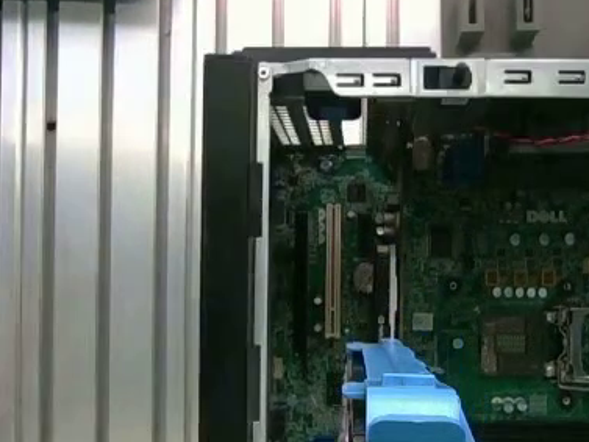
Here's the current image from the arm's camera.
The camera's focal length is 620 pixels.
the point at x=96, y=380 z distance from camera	43.6 centimetres
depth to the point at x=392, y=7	44.3 centimetres
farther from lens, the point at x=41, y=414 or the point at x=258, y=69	the point at x=41, y=414
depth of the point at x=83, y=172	45.5 centimetres
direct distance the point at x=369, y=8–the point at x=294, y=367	25.3 centimetres
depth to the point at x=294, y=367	40.0 centimetres
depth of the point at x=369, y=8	44.4 centimetres
